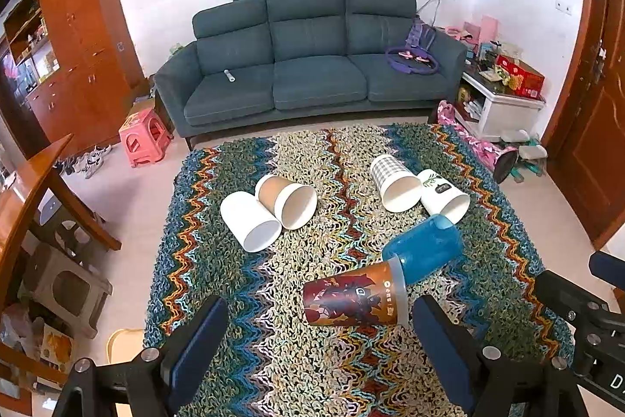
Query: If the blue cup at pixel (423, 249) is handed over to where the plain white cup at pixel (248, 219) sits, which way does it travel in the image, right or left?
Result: left
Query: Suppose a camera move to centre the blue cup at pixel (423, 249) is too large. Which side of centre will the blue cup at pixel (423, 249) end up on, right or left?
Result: left
